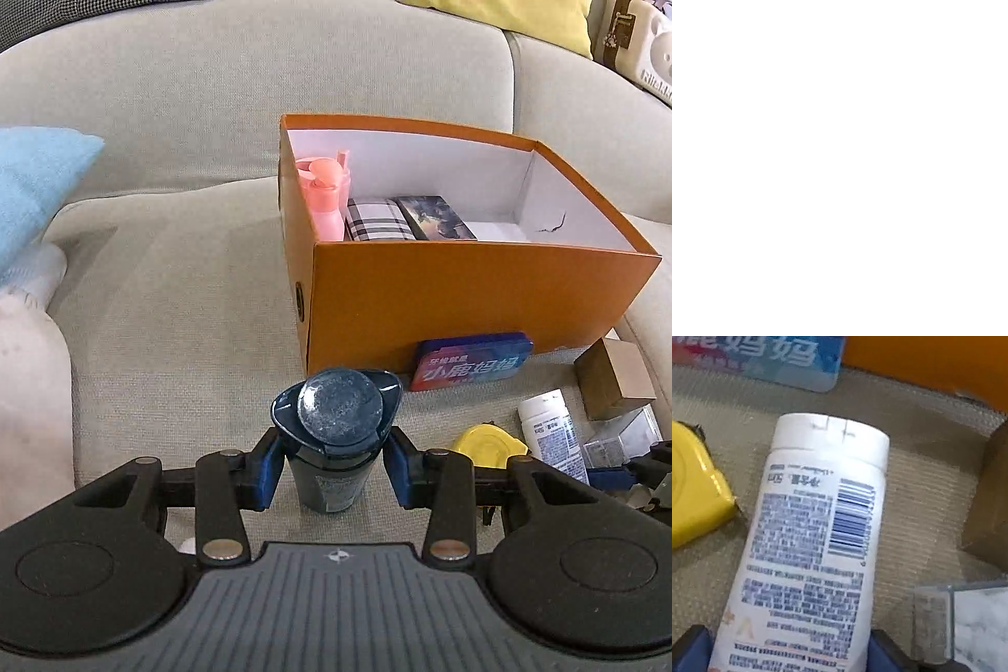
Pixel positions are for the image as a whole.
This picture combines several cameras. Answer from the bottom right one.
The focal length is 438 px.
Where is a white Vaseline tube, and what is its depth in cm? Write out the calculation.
Position in the image: (808, 562)
Edge pixels: (739, 564), (873, 586)
Size in pixels = sqrt((873 - 739)^2 + (586 - 564)^2) = 136 px
True size ≈ 4.7 cm
Distance = focal length * true size / size in pixels = 438 * 4.7 / 136 = 15.1 cm
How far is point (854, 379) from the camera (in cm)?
20.0
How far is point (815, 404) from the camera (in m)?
0.20
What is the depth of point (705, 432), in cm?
18.9
